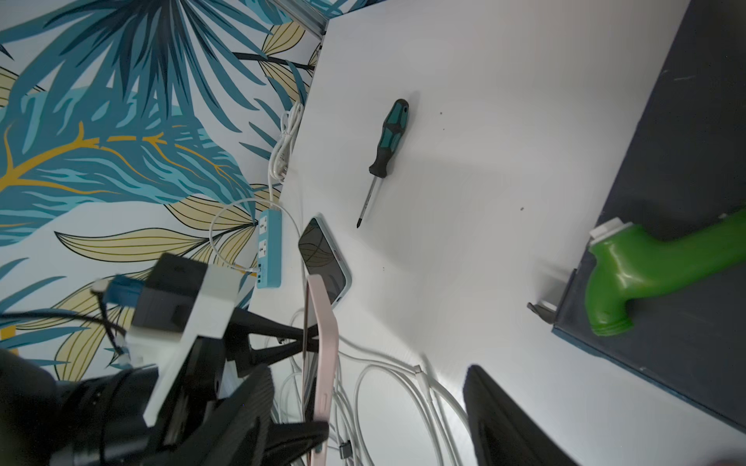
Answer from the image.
Q: distance camera the screwdriver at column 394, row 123
I need it in centimetres. Just the number.
A: 34.9
Q: For a straight-on approach to the screwdriver, what lateral and vertical repositioning does the gripper need first, in centimetres? Just the number. Count left and up as positive.
A: [-3.4, +5.0]
Q: How far laterally do the gripper fingers have to travel to be aligned with the phone at column 322, row 258, in centimetres? Just the number. Positive means left.
A: +7.9
